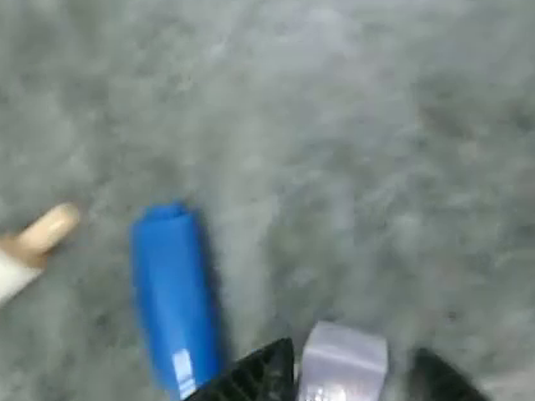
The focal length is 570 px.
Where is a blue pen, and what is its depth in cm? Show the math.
Position in the image: (174, 299)
Edge pixels: (139, 307), (215, 295)
Span in pixels = √((215 - 139)² + (307 - 295)²) = 77 px
Actual span ≈ 1.6 cm
Depth = focal length · actual span / span in pixels = 570 · 1.6 / 77 = 11.8 cm
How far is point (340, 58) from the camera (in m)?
0.107
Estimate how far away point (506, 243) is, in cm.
11.2
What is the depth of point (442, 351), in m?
0.120
